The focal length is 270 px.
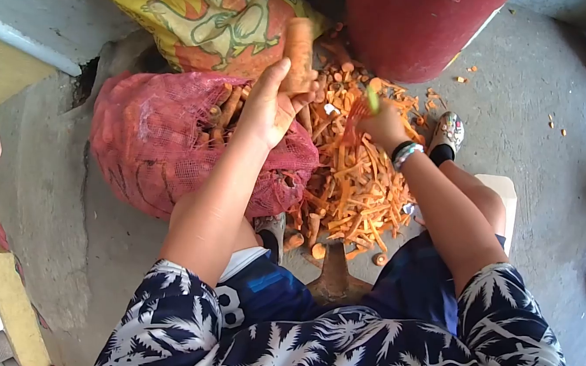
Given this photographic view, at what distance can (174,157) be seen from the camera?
63.1 cm

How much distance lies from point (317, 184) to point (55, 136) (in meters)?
1.401

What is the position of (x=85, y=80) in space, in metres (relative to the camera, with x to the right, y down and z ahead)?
(-1.237, -0.584, 1.144)

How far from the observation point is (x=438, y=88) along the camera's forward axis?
2.438 feet

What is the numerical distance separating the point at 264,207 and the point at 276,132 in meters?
0.395

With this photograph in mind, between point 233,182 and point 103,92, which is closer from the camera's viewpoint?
point 233,182

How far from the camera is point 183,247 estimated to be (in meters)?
0.281

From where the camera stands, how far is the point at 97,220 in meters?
0.987

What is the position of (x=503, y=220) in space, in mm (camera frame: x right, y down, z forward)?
(335, 66, 328)

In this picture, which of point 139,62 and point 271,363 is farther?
point 139,62

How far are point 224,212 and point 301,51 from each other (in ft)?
0.701

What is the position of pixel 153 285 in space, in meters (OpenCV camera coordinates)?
(-0.142, 0.108, 0.234)

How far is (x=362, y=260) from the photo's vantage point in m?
0.779

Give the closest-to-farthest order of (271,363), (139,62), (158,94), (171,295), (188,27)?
(271,363) → (171,295) → (188,27) → (158,94) → (139,62)

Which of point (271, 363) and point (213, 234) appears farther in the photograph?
point (213, 234)

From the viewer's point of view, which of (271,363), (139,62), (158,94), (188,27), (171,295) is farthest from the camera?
(139,62)

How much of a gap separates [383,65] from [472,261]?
0.622m

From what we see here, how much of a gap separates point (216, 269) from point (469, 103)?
2.902 ft

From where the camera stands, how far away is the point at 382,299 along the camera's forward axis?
393 millimetres

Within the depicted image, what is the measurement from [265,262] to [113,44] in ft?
4.183

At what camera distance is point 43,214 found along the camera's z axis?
40.20 inches

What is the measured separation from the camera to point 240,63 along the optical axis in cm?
67.5

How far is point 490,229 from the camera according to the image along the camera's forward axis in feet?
0.875
